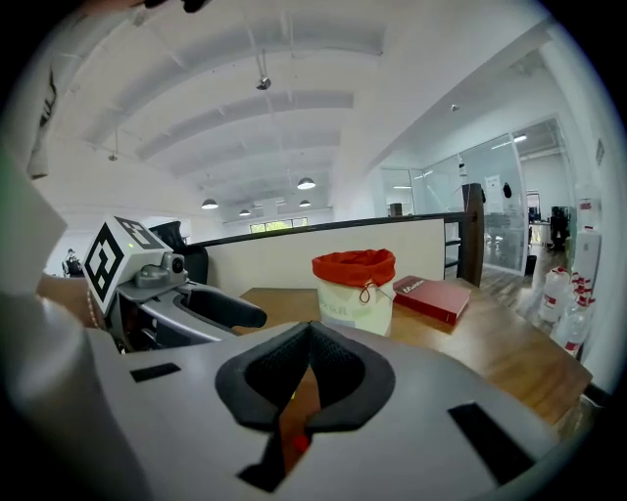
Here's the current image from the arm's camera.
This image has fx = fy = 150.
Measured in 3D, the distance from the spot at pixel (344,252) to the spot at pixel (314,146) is 427.9 centimeters.
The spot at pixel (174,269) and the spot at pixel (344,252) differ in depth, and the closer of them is the spot at pixel (174,269).
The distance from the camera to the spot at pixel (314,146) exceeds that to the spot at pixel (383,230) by 286.3 centimeters.
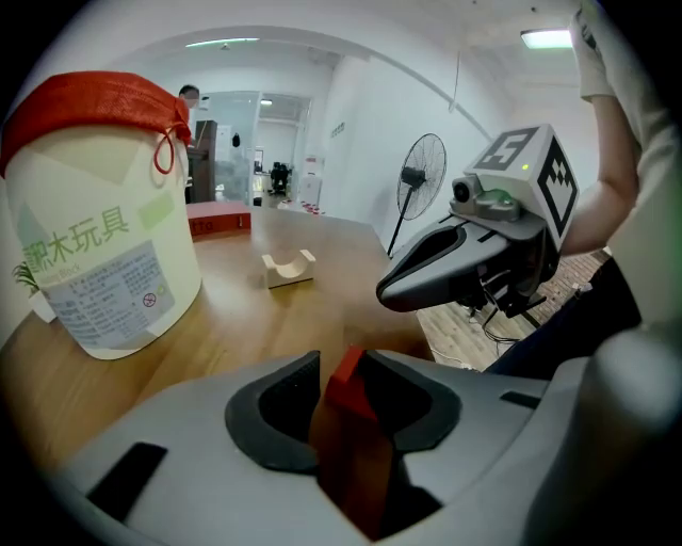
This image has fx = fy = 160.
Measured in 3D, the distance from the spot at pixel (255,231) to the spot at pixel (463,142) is 248.9 centimeters.
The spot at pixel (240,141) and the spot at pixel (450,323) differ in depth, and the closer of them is the spot at pixel (450,323).
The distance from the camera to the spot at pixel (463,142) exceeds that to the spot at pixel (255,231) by 105.3 centimeters.
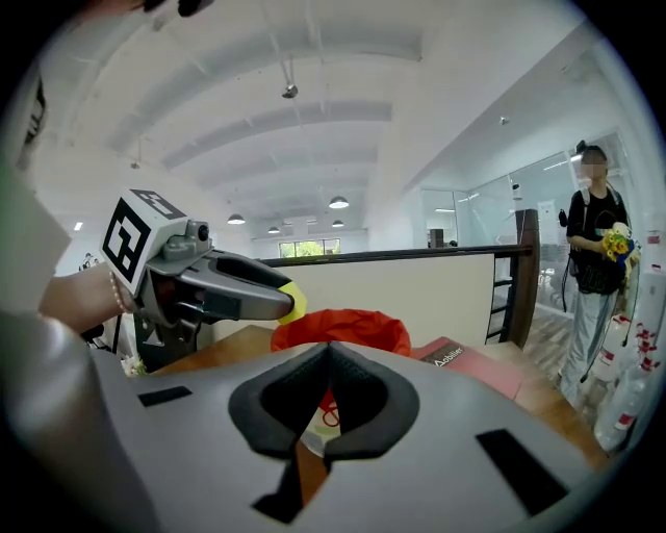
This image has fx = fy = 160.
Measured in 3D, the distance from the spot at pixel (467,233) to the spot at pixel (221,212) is 716.4 centimeters.
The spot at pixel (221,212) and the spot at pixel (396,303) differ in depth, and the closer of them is the spot at pixel (396,303).
